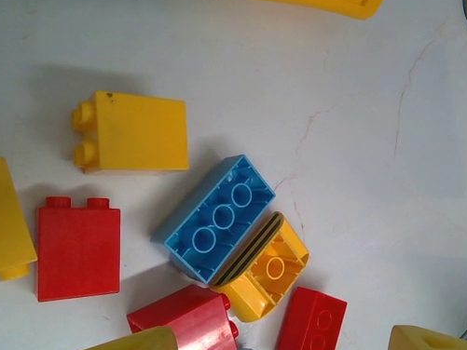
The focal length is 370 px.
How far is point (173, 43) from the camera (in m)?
0.196
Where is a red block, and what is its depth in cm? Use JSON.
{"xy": [77, 237], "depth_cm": 15.4}
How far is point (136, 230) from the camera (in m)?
0.184
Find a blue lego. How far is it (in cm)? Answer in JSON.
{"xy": [204, 230], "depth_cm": 18.6}
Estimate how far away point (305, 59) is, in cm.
25.6
